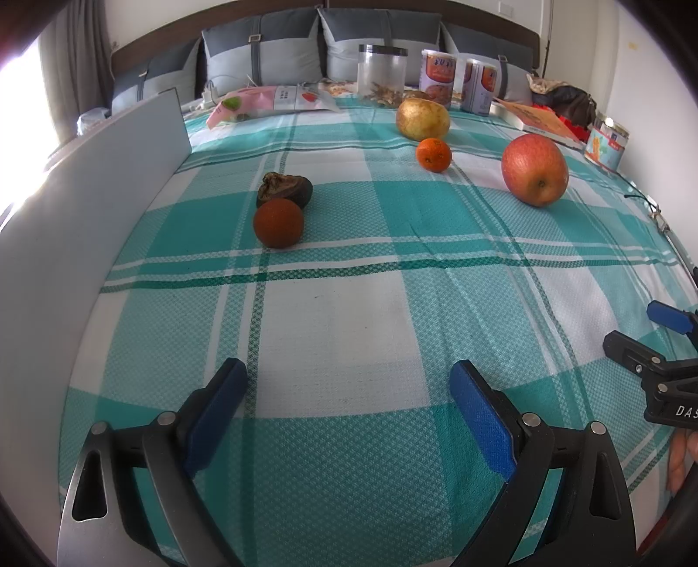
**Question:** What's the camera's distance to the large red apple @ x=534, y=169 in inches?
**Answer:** approx. 6.6 inches

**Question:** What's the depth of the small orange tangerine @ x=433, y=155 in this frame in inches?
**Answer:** approx. 8.2 inches

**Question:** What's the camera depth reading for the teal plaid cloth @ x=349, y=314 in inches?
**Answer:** approx. 5.3 inches

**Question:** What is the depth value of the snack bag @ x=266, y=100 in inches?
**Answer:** approx. 13.1 inches

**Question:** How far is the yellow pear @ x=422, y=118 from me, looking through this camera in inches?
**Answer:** approx. 9.7 inches

